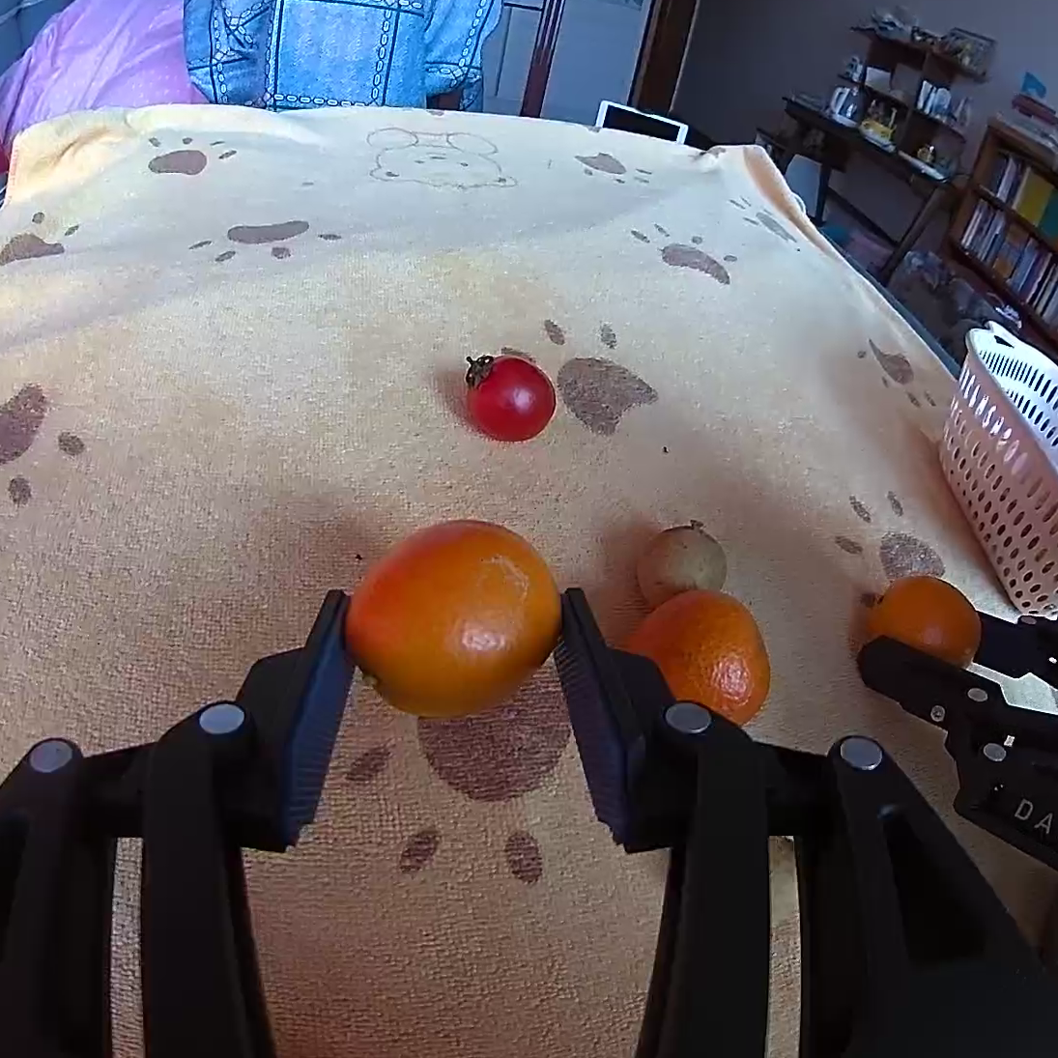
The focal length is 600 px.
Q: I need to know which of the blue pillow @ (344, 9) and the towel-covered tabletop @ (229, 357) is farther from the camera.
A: the blue pillow
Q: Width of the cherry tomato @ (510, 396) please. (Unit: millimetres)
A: 30 millimetres
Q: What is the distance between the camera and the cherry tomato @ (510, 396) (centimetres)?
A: 19.3 centimetres
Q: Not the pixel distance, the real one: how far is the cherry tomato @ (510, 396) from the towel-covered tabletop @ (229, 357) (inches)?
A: 4.1 inches
